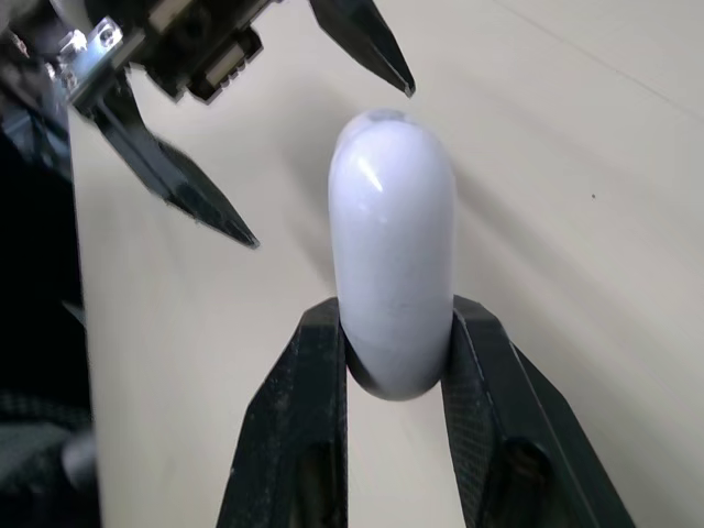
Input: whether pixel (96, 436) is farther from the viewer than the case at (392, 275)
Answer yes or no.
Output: yes
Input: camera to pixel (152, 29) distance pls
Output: Looks like 13.7cm.
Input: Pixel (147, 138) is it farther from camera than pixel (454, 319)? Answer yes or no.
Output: yes
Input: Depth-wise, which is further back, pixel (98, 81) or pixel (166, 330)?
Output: Farther: pixel (166, 330)
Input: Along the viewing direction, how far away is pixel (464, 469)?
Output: The depth is 7.0cm.
